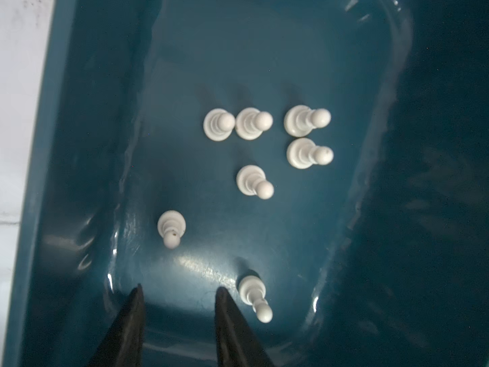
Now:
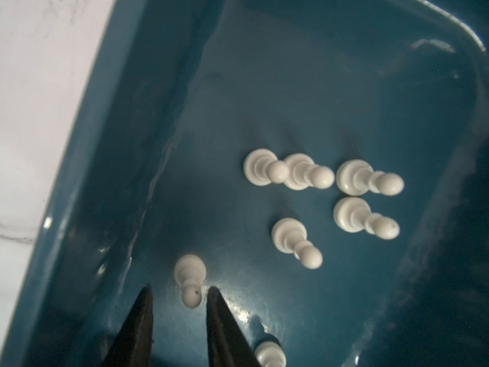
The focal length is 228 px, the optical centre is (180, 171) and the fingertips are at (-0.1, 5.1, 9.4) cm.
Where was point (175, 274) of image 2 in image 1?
[159, 227]
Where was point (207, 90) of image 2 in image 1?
[162, 65]
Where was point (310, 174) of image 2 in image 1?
[253, 121]
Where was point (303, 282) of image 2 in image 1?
[270, 219]
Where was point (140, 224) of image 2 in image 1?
[121, 192]
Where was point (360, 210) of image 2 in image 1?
[305, 147]
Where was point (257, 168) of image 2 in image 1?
[213, 126]
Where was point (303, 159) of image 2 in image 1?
[251, 111]
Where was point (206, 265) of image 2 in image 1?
[184, 217]
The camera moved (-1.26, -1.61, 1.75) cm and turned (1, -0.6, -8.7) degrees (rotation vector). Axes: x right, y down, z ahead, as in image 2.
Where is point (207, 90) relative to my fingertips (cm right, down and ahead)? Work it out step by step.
Match in image 1: (162, 65)
Lens distortion: small
Without the rotation = (162, 65) rotated by (-1, 0.6, 8.7) degrees = (180, 69)
Disparity in x = 180 - 207 = -27 px
Pixels from centre = 180 - 180 = 0 px
Depth = (focal length * move right - pixels from centre * move ahead) / disparity = (228 * (-1.26) - 0 * 1.75) / (-27) = (-287.28 - 0) / (-27) = -287.28 / (-27) = 10.6 cm
Right of the camera ≈ 1.3 cm
Down from the camera ≈ -3.6 cm
Offset = (right, down, depth) - fingertips = (1.3, -3.6, 10.6) - (-0.1, 5.1, 9.4) = (1.4, -8.7, 1.2) cm
Would the fingertips close on that exact spot? no
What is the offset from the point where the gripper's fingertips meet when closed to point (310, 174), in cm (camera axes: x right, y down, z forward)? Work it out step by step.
Match in image 1: (253, 121)
Lens distortion: small
Without the rotation = (253, 121) rotated by (-1, 0.6, 8.7) degrees = (262, 137)
Disparity in x = 262 - 310 = -48 px
Pixels from centre = 262 - 180 = 82 px
Depth = (focal length * move right - pixels from centre * move ahead) / disparity = (228 * (-1.26) - 82 * 1.75) / (-48) = (-287.28 - 143.5) / (-48) = -430.78 / (-48) = 9.0 cm
Right of the camera = (x - centre x) * depth / focal length = (310 - 180) * 9.0 / 228 = 5.1 cm
Down from the camera = (y - centre y) * depth / focal length = (174 - 171) * 9.0 / 228 = 0.1 cm
Offset = (right, down, depth) - fingertips = (5.1, 0.1, 9.0) - (-0.1, 5.1, 9.4) = (5.2, -5.0, -0.4) cm
Would the fingertips close on that exact spot? no
